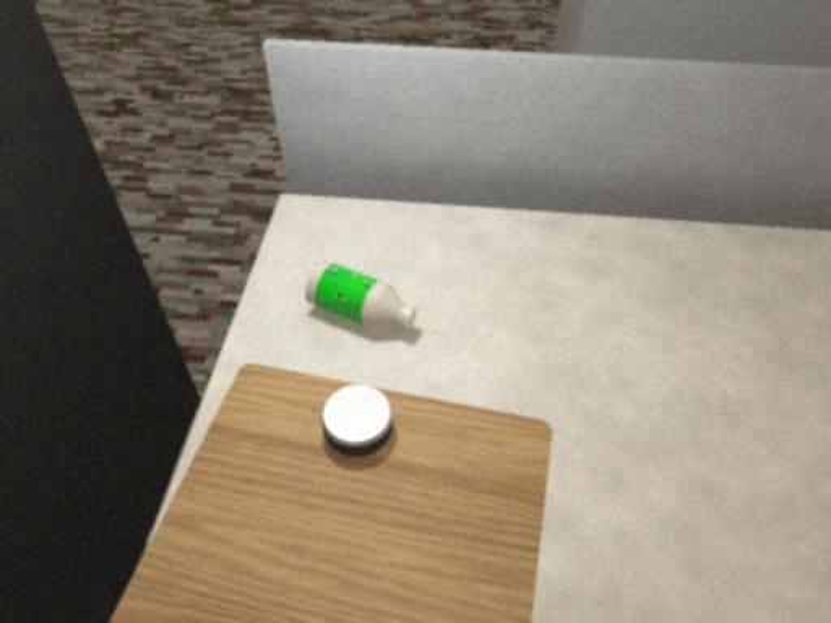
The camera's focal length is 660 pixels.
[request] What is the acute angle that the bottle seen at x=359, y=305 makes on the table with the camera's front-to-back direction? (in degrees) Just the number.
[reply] 63
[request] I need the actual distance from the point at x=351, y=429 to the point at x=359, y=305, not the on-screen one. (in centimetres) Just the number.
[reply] 17.9
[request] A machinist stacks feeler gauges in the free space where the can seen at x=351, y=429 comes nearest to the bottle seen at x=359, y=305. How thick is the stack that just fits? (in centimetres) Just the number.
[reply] 9.8
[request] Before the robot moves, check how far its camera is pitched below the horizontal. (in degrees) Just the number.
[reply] 48
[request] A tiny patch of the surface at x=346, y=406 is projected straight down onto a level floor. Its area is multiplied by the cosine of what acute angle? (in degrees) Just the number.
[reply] 0
